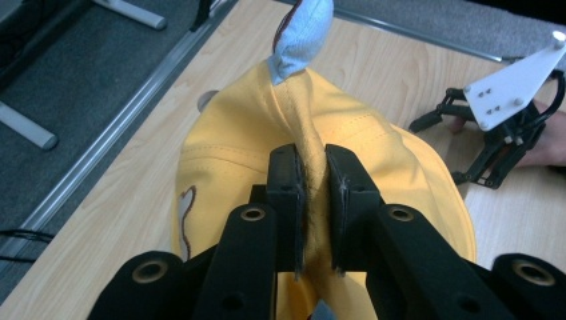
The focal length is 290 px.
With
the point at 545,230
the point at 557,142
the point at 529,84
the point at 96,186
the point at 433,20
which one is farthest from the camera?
the point at 433,20

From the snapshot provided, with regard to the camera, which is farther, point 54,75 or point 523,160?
point 54,75

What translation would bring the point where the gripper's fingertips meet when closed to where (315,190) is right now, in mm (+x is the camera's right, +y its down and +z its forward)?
(1, 2, -21)

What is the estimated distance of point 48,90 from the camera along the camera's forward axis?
4.415 ft

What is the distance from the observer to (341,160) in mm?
94

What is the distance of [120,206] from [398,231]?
437 mm

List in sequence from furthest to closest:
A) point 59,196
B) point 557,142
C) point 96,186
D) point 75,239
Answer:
point 59,196 → point 96,186 → point 75,239 → point 557,142

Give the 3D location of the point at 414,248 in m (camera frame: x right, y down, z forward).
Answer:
(0.027, 0.018, 0.060)

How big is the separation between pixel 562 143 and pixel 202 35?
1408 mm

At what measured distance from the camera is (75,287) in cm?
37.4

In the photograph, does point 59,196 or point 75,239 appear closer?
point 75,239

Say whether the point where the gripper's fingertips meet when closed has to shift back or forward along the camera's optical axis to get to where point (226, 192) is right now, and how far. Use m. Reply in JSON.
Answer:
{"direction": "forward", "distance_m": 0.018}

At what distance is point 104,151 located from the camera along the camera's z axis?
1180mm

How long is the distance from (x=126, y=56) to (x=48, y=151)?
545mm

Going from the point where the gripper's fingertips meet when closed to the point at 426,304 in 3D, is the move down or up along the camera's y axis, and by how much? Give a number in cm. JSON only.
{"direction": "down", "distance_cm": 1.7}

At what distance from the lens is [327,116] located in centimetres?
13.4

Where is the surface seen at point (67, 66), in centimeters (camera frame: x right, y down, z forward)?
(-104.7, -45.9, 139.5)

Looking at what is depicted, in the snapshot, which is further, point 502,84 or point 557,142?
point 557,142

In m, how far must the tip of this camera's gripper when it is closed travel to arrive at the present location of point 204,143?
0.061

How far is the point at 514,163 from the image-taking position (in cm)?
31.7

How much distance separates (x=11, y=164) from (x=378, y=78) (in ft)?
4.875

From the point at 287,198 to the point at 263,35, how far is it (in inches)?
19.79

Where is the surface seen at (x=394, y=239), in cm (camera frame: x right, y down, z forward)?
(2.4, 1.7, 6.3)

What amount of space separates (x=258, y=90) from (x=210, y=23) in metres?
1.499

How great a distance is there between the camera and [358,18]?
131.8 cm

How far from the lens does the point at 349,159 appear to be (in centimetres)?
9.5

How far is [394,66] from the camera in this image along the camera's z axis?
468 mm
